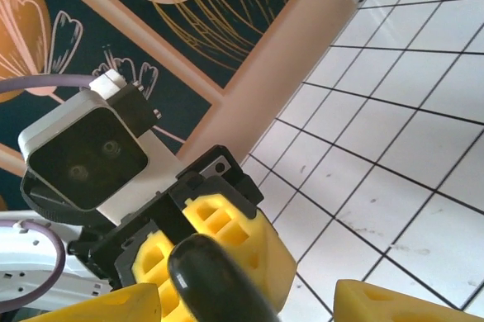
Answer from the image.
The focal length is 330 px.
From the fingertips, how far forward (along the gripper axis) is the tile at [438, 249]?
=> 22.2 cm
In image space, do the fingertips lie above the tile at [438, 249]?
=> no
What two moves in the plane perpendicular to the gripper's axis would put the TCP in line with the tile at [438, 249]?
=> 22.1 cm to the right, 16.1 cm down
